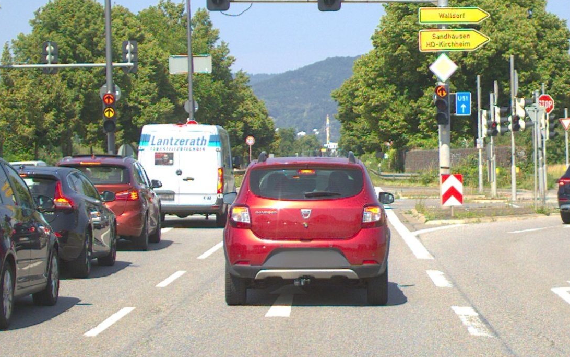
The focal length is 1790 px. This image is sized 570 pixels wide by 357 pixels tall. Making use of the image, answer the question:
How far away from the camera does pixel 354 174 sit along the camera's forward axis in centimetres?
1848

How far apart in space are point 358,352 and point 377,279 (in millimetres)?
4495

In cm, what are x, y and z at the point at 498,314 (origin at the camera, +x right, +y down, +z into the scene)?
(211, 133, 1757)

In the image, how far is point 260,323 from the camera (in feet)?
54.8

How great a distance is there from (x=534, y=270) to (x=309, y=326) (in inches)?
330

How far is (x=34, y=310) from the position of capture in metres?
17.9

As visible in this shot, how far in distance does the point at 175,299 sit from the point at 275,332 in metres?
3.79

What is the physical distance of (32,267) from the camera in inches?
651

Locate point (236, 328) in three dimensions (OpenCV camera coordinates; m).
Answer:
(-0.45, 1.36, 16.39)

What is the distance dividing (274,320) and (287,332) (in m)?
1.15

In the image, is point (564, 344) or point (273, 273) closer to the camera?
point (564, 344)

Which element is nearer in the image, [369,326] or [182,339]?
[182,339]

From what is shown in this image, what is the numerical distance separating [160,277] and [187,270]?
1310 millimetres

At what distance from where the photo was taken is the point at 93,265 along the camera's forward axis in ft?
75.1

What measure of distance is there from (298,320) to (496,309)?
2.41 meters

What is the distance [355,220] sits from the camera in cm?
1810

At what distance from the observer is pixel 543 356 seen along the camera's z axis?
1387 centimetres

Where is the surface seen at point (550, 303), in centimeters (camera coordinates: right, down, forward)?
(280, 131, 1875)

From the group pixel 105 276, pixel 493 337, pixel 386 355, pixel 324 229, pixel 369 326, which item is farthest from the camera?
pixel 105 276

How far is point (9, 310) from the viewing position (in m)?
15.9

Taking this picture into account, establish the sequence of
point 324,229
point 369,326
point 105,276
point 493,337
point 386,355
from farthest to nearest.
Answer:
point 105,276 > point 324,229 > point 369,326 > point 493,337 > point 386,355

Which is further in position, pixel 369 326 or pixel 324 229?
pixel 324 229

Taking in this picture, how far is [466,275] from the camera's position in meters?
23.0
